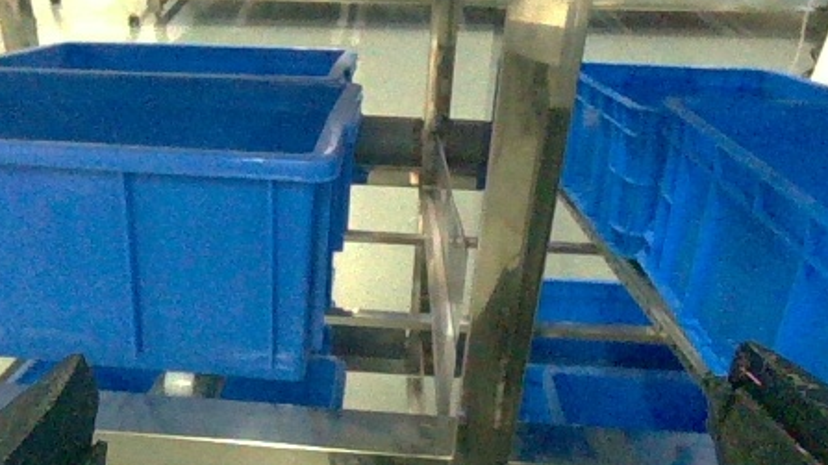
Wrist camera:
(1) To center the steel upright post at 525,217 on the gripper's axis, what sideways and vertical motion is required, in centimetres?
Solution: 8.8 right, 13.4 down
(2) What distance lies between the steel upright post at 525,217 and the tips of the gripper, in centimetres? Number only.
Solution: 31.2
